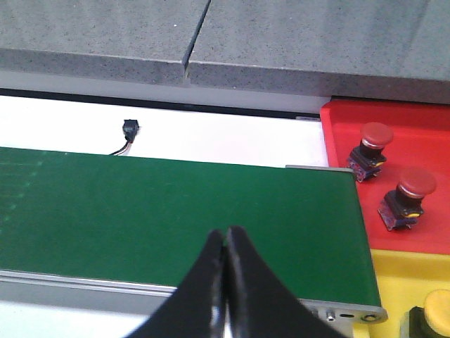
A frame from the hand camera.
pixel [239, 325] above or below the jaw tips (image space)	Below
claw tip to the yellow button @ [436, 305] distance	25.1cm
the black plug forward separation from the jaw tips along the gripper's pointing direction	40.7cm
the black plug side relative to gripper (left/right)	Left
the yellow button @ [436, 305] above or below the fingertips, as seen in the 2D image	Below
